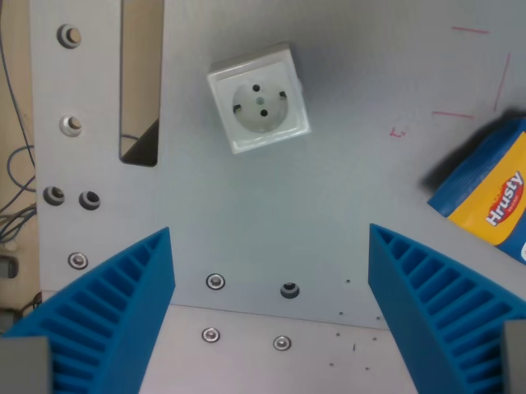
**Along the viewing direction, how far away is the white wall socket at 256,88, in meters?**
Estimated at 0.363 meters.

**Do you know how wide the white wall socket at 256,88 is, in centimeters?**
Probably around 6.0 centimeters.

